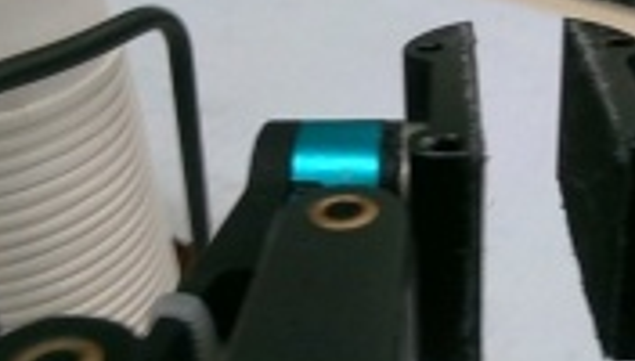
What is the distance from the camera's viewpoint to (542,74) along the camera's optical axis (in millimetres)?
412

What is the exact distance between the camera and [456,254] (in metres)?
0.088

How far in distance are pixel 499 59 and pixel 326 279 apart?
0.381 meters

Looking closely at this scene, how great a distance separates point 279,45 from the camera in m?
0.451

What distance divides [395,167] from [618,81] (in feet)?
0.102

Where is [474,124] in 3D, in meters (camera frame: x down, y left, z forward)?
(-0.006, -0.018, 0.089)

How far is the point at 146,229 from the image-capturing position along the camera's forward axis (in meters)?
0.239

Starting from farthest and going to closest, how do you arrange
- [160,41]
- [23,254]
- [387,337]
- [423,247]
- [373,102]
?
[160,41]
[373,102]
[23,254]
[423,247]
[387,337]

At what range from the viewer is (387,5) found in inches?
19.29

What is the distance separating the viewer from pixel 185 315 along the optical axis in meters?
0.071

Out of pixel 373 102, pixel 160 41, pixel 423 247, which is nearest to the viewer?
pixel 423 247

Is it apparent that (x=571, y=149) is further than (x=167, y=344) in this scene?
Yes

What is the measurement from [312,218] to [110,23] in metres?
0.123

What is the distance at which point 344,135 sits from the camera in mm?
92

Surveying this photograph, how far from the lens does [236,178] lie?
13.90 inches

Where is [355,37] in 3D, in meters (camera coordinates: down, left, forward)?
(-0.083, -0.023, 0.455)

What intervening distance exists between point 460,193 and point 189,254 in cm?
21.7

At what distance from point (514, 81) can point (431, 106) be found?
32.9cm

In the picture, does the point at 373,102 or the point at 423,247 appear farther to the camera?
the point at 373,102

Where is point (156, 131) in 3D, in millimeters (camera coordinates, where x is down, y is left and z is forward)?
(-24, 74, 388)

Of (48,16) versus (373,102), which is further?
(373,102)

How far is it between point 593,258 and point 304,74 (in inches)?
13.31

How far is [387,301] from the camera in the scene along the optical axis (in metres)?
0.064
